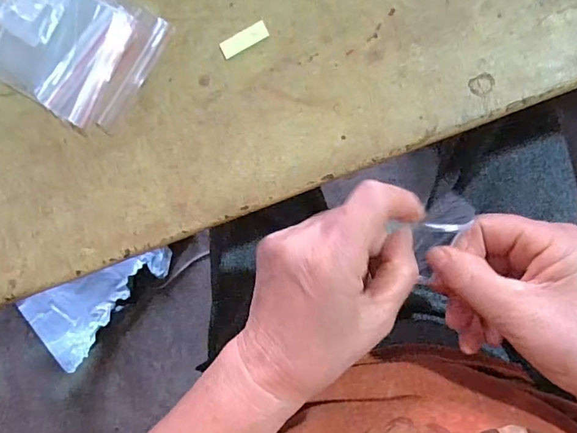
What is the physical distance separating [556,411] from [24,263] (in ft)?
1.093

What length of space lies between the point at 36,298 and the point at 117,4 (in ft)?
3.215

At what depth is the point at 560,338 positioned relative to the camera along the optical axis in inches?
8.28

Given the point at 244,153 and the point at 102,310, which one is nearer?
the point at 244,153

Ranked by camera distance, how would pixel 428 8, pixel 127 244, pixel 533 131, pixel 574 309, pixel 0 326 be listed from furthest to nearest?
pixel 0 326 → pixel 533 131 → pixel 127 244 → pixel 428 8 → pixel 574 309

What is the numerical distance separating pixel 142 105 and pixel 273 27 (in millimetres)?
89

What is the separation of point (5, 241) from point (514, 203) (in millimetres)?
426

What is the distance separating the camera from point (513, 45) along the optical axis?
230mm

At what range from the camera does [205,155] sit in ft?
0.836

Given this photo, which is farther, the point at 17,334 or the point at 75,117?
the point at 17,334

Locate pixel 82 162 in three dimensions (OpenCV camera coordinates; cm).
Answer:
(-12.5, -3.3, 26.4)

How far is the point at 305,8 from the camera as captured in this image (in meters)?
0.245

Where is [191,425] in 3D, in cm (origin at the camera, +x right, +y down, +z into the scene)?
(-5.5, 11.9, 25.1)

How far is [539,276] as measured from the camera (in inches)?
8.73

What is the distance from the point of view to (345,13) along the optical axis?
242 millimetres

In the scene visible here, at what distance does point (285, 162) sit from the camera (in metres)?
0.247

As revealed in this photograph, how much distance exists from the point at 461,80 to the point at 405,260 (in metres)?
0.101

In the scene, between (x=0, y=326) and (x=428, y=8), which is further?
(x=0, y=326)

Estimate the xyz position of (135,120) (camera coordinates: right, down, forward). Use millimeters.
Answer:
(-91, -57, 260)

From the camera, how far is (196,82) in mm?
255

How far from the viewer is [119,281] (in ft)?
3.361

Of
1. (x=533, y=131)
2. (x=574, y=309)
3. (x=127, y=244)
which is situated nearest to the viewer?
(x=574, y=309)

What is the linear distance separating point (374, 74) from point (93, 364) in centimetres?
102.3
